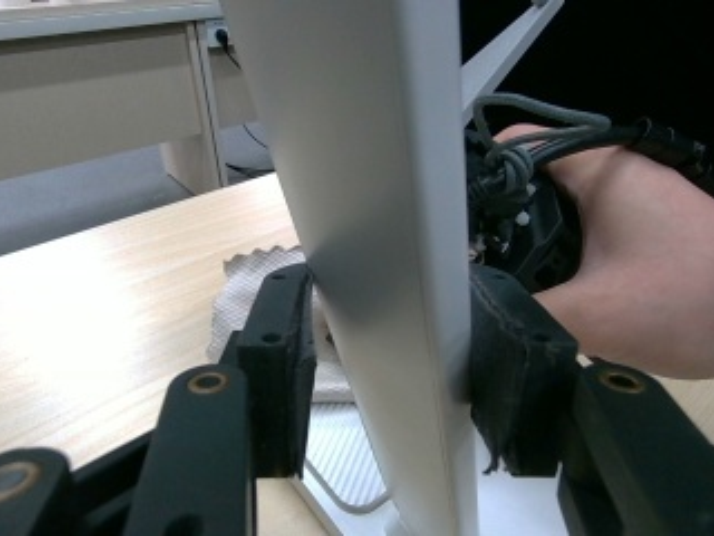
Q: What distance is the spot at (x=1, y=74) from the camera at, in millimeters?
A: about 1224 millimeters
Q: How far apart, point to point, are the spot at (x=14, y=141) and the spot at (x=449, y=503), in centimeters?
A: about 160.9 centimeters
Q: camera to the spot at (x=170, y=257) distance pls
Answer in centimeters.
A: about 40.5 centimeters
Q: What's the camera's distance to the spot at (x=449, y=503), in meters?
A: about 0.102 meters
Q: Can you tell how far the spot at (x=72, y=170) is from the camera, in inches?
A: about 86.9 inches
